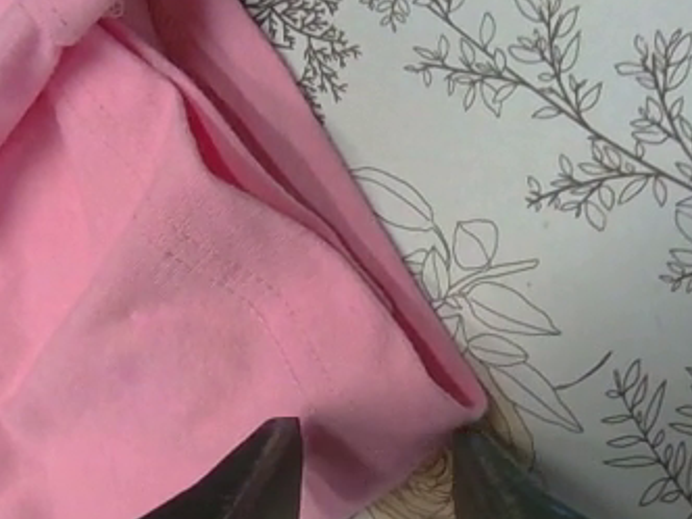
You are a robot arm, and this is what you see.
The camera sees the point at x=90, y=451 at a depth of 193 mm.
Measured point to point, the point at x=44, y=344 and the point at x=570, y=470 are 125 mm apart.
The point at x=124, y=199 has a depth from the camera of 173 mm.
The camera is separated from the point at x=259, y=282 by 158 mm.
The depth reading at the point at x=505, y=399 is 145 mm.
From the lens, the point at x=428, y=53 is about 148 mm away.
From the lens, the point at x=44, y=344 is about 195 mm away.
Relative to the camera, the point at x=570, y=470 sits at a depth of 139 mm.
